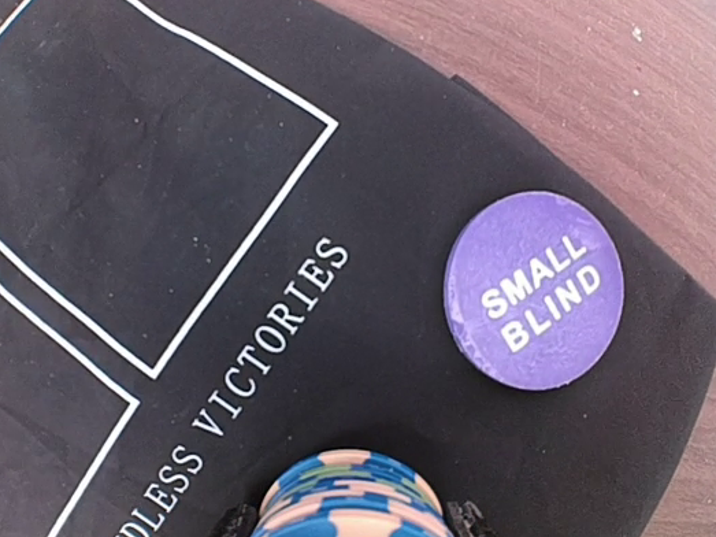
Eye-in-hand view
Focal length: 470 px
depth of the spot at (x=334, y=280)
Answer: 103 millimeters or so.
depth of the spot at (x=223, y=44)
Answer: 108 millimeters or so.
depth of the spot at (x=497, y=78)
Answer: 131 millimeters or so.
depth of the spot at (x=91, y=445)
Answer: 88 millimeters or so.
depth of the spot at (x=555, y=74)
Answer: 137 millimeters or so.
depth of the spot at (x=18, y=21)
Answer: 100 millimeters or so.
